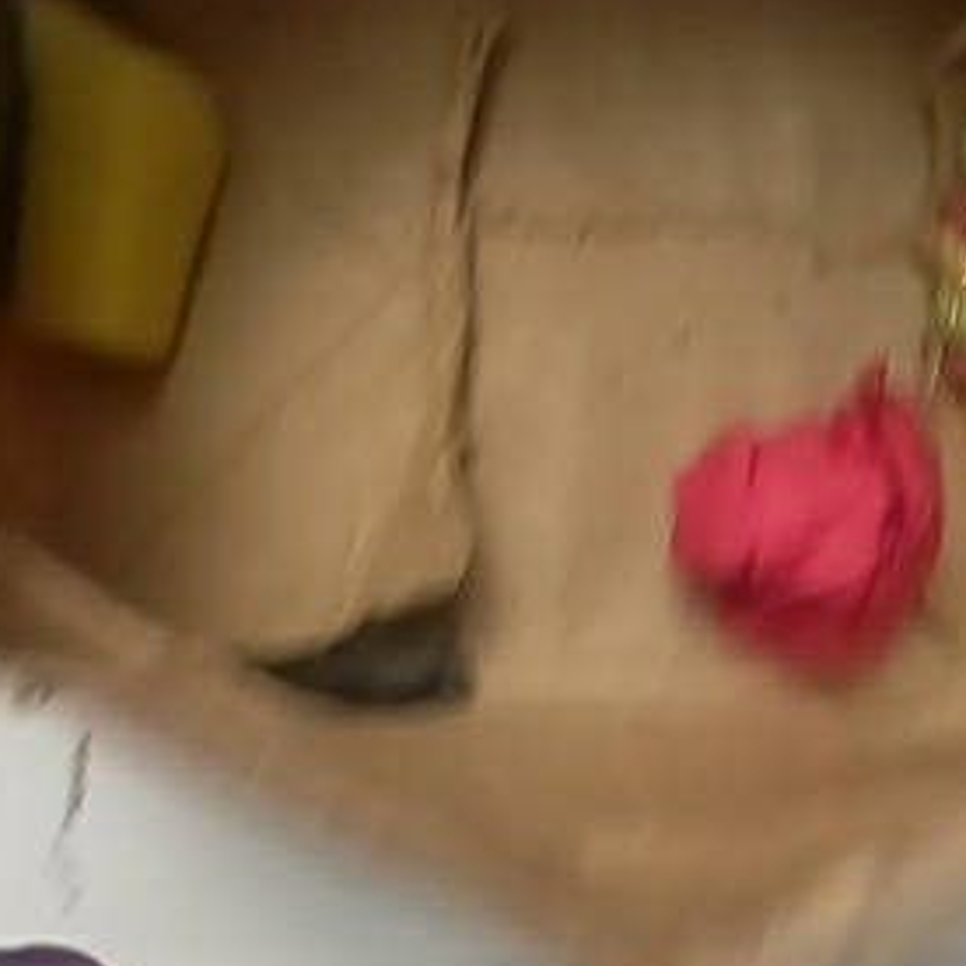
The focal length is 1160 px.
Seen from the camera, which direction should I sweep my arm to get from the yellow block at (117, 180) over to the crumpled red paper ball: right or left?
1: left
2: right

2

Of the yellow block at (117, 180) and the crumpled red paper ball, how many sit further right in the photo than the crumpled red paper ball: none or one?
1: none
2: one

1

